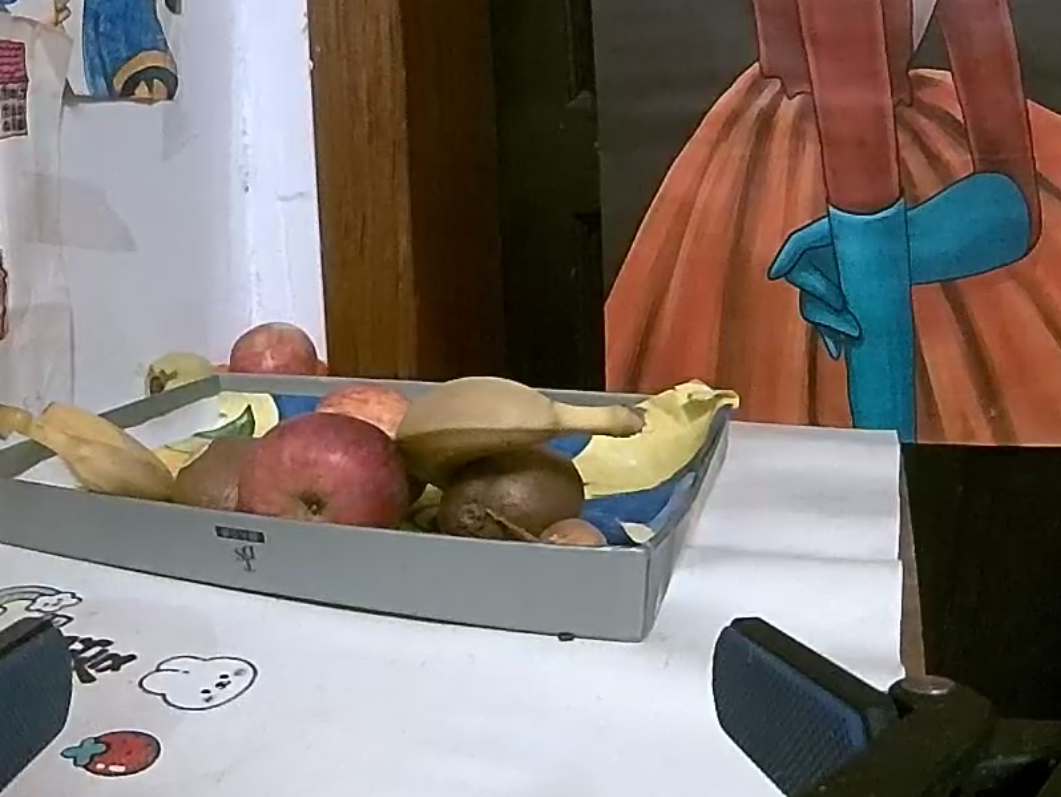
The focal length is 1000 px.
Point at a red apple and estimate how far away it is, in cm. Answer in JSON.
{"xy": [339, 470], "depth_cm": 39.1}
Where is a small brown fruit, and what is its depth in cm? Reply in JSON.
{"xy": [509, 494], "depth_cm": 39.7}
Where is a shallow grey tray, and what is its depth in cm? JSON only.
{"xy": [553, 590], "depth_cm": 34.8}
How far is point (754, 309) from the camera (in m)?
0.87
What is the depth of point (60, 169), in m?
0.61
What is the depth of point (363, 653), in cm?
35.2
